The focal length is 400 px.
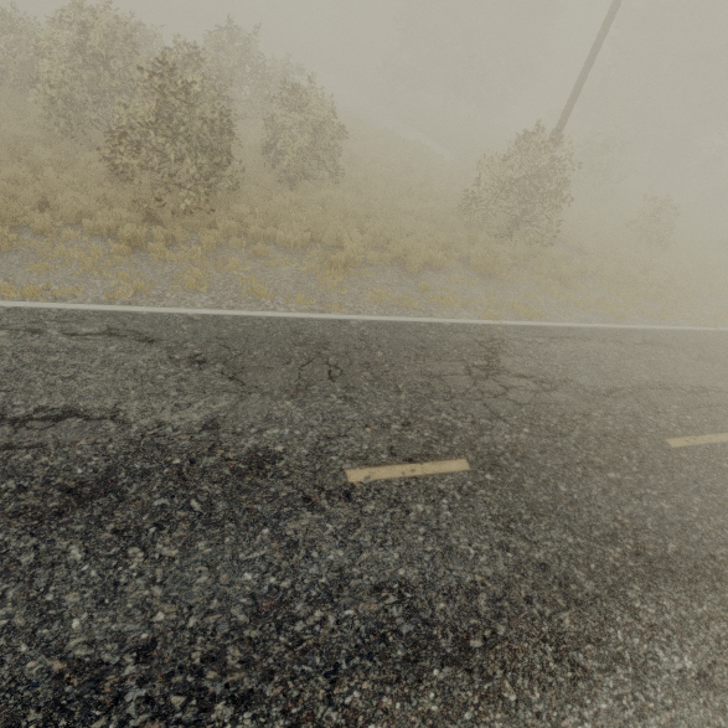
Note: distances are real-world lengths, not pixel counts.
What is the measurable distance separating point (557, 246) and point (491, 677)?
15.3 metres

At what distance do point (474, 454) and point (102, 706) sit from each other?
466 centimetres

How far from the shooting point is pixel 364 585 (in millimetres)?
4151

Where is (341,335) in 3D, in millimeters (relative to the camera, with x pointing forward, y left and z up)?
(7351, 415, 541)

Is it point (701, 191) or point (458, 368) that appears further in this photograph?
point (701, 191)

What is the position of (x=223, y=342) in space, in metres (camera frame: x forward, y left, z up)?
(6.48, 2.29, 0.35)

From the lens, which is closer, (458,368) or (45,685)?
(45,685)

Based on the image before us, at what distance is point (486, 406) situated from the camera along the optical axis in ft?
21.8

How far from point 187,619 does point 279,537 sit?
1.05 metres

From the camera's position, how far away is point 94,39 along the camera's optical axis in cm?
1031

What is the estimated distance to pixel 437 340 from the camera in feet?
25.9

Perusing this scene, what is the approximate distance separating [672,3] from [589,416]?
30065 mm

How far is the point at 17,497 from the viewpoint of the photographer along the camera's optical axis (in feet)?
13.2

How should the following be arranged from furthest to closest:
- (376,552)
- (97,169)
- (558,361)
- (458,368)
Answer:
(97,169) > (558,361) > (458,368) > (376,552)

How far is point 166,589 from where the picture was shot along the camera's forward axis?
375 cm

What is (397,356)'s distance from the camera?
720cm

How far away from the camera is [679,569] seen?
5.15 meters

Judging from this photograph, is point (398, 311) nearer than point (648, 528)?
No

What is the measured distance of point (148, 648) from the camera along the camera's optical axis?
135 inches

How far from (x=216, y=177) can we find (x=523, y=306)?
9.03 metres

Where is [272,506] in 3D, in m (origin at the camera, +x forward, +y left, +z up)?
(4.54, 1.04, -1.61)

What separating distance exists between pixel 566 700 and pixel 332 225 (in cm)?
975

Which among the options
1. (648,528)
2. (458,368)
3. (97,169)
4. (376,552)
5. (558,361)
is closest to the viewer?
(376,552)
